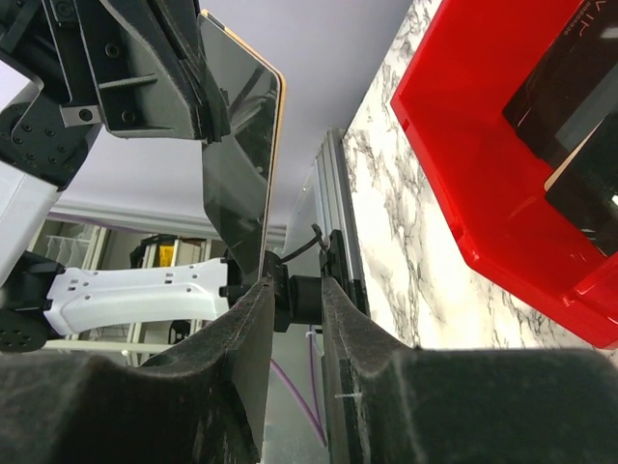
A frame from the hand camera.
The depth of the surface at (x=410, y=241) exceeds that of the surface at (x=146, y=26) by 0.211 m.
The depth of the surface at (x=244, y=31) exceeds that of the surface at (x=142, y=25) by 0.335 m.
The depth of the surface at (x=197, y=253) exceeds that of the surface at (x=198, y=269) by 1.881 m.
